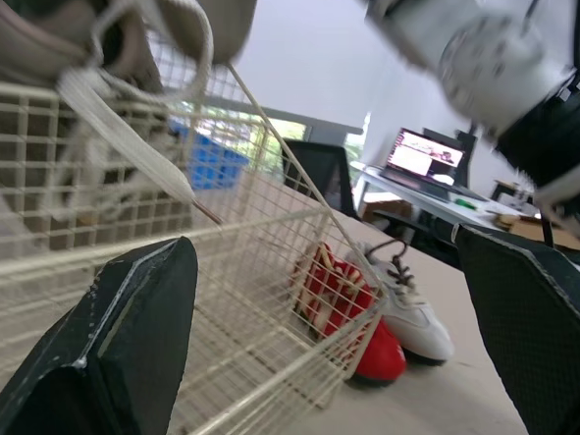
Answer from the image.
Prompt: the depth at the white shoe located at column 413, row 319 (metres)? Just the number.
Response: 0.39

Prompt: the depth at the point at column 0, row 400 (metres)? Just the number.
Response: 0.05

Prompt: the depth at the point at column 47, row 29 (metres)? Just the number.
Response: 0.16

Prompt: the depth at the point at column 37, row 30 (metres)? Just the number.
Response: 0.16

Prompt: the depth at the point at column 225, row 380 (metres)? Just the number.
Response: 0.28

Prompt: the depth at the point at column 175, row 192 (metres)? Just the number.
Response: 0.17

